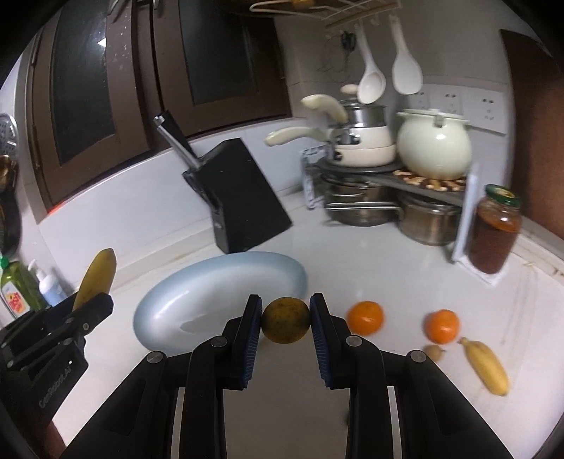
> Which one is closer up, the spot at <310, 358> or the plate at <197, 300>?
The spot at <310, 358>.
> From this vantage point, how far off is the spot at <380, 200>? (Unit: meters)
Roughly 0.426 m.
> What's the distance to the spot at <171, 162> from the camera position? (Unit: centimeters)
Roughly 40.4 cm.
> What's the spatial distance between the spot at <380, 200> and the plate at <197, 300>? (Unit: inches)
Roughly 16.2 in.
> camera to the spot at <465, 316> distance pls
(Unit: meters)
Roughly 0.221 m.
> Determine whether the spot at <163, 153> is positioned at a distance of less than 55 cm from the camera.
Yep.
